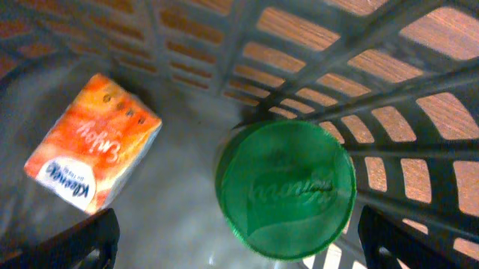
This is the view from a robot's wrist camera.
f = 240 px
1. To slide the orange tissue pack away from the green lid, which way should I push it, left or right, from the camera's view?
Left.
2. If the arm must grab whichever item is horizontally nearer the right edge of the image, which does it take, the green lid or the orange tissue pack?
The green lid.
